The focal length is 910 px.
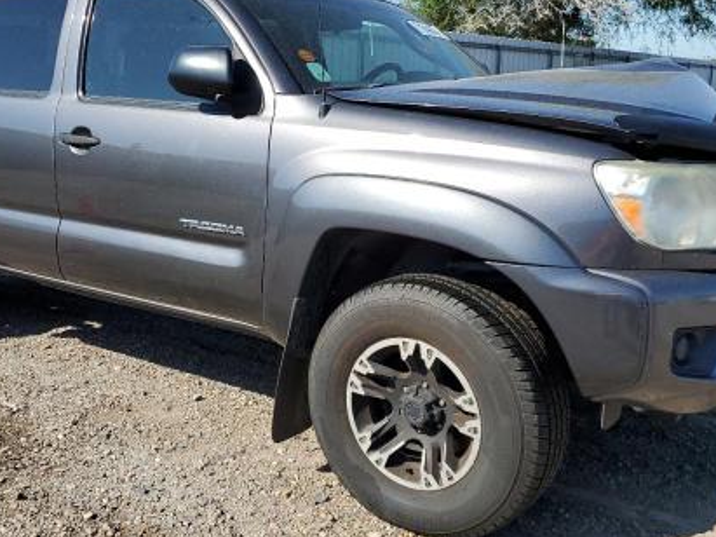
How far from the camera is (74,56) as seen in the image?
12.5 ft

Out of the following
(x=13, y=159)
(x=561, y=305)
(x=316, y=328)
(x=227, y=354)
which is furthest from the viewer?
(x=227, y=354)

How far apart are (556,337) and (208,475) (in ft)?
4.67

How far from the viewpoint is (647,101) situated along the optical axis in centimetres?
291

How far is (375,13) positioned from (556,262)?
1.92 meters

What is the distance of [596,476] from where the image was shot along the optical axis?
11.2 ft

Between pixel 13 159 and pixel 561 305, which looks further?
pixel 13 159

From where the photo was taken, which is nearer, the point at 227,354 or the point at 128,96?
the point at 128,96

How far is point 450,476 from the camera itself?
2.84 m

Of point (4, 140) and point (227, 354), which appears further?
point (227, 354)

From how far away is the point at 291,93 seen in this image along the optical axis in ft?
10.4

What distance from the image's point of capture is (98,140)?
3591mm

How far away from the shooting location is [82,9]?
3826 millimetres

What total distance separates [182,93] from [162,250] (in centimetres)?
60

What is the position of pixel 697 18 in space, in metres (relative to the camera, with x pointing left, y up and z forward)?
(-11.79, 8.70, 32.92)

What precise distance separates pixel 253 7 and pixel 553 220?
153 cm

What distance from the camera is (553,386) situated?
2.72 meters

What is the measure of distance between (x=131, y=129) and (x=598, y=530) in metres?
2.23

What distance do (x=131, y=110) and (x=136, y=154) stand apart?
19cm

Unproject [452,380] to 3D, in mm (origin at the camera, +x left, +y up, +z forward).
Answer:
(-293, -353, 2865)

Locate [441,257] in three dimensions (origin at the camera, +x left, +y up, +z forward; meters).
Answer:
(-0.28, 0.04, 3.10)

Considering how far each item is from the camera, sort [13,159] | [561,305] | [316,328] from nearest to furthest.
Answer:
1. [561,305]
2. [316,328]
3. [13,159]

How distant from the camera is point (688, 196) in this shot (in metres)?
2.64
